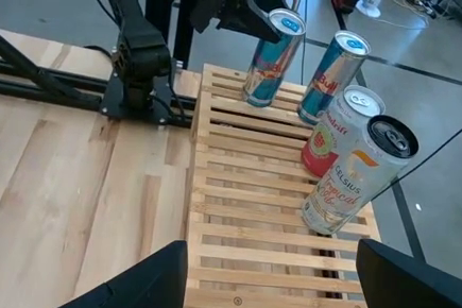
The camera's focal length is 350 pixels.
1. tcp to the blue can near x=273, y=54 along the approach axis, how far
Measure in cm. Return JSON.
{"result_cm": 38.7}
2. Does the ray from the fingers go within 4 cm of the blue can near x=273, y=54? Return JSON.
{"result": false}
